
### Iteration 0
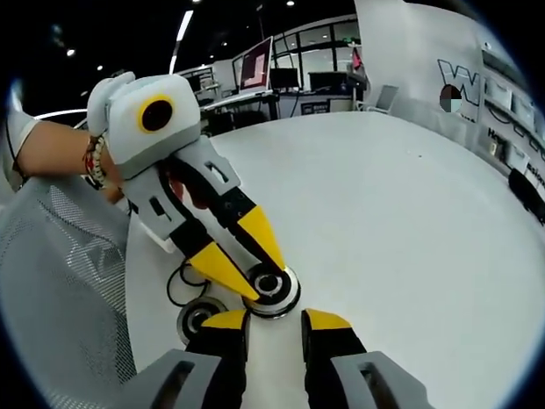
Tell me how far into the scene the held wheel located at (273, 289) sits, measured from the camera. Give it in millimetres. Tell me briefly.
About 118 mm.

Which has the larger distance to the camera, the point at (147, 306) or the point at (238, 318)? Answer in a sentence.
I'd go with the point at (147, 306).


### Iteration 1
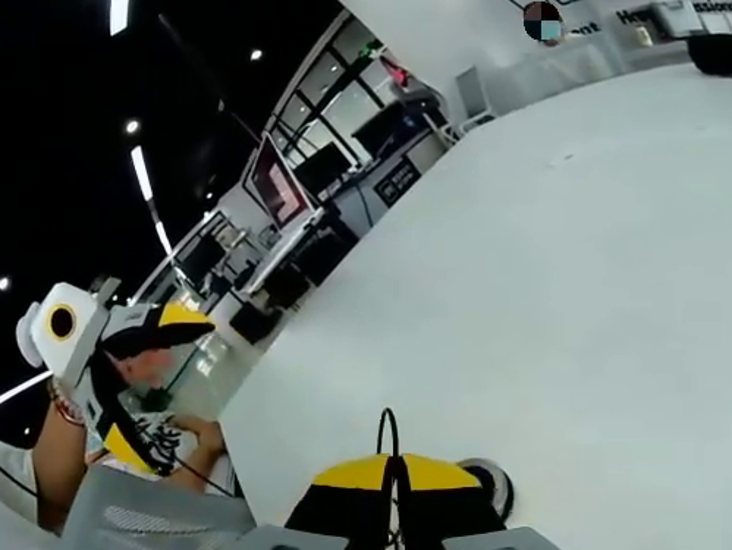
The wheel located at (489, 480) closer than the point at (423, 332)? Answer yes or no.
yes

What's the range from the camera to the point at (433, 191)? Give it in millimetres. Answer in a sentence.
The camera is 652 mm from the point at (433, 191).

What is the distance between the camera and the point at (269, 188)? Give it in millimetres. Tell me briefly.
Close to 845 mm.

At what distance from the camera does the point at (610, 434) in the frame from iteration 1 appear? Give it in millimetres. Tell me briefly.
107 mm, roughly.

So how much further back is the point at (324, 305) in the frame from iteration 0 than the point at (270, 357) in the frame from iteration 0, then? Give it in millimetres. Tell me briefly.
28 mm farther.

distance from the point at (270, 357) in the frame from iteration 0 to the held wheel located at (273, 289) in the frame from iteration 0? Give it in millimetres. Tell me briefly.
Best guess: 51 mm.

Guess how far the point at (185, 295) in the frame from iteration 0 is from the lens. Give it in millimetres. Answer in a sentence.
I'd estimate 137 mm.

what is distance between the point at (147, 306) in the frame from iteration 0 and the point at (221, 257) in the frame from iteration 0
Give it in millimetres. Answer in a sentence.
That's roughly 106 mm.

